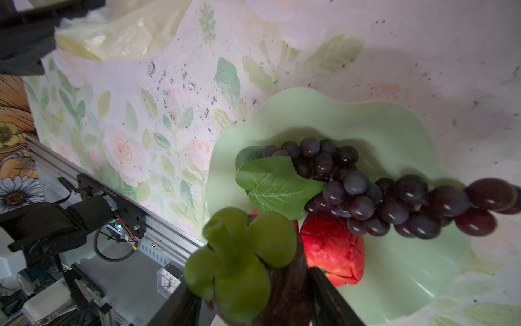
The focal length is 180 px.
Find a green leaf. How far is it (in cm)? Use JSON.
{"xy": [273, 184], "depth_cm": 16.2}
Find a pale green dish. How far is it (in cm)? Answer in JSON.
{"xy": [395, 127], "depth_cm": 13.0}
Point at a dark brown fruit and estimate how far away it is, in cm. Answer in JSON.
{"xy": [284, 296], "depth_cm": 7.7}
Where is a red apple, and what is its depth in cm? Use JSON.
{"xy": [333, 247], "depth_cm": 16.3}
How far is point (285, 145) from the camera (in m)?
0.173
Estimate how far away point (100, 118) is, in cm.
33.3
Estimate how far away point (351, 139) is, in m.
0.165
